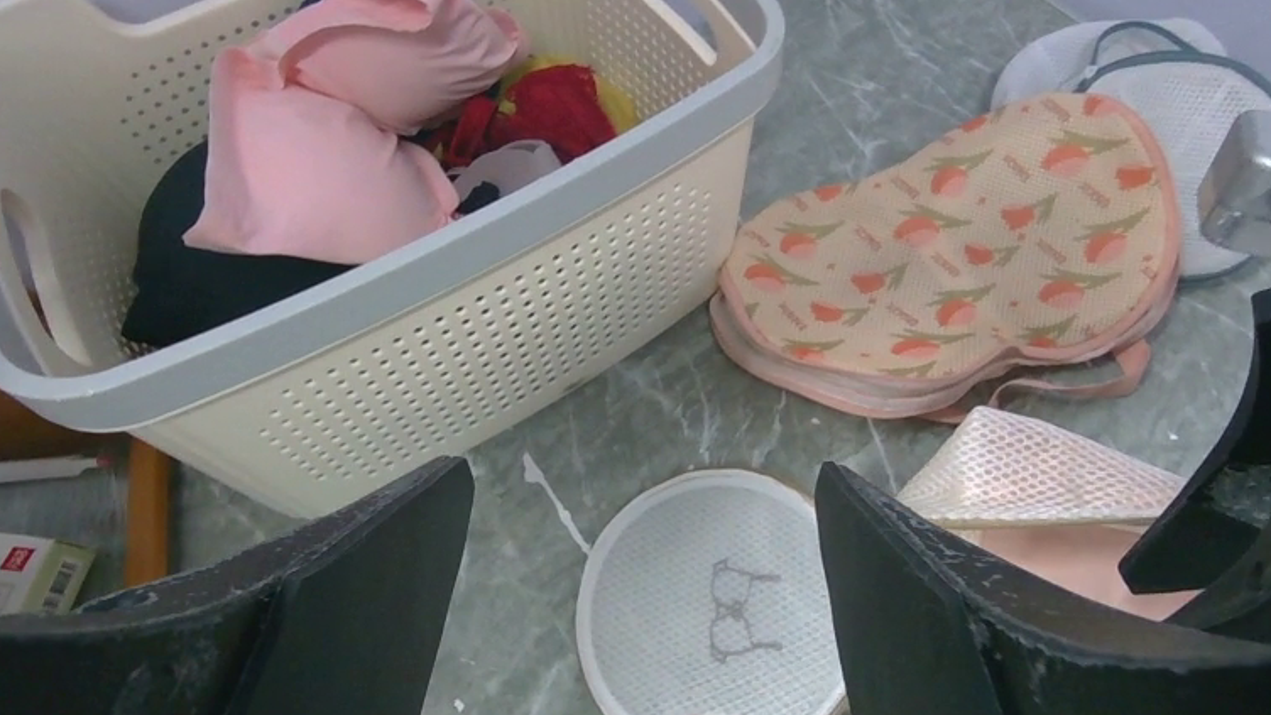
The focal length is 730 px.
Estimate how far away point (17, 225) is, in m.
0.36
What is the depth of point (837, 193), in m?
0.51
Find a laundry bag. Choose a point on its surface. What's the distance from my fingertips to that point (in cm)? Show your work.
Where the fingertips would meet: at (642, 476), depth ≈ 14.9 cm
Laundry bag: at (950, 271), depth ≈ 48.7 cm
Forward = object depth - fingertip depth = 48.7 - 14.9 = 33.8 cm
Right of the fingertips ≈ 19.2 cm
Down from the fingertips ≈ -9.7 cm
Straight-line distance = √(forward² + right² + down²) = √(33.8² + 19.2² + (-9.7)²) = 40.1 cm
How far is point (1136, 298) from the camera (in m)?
0.46
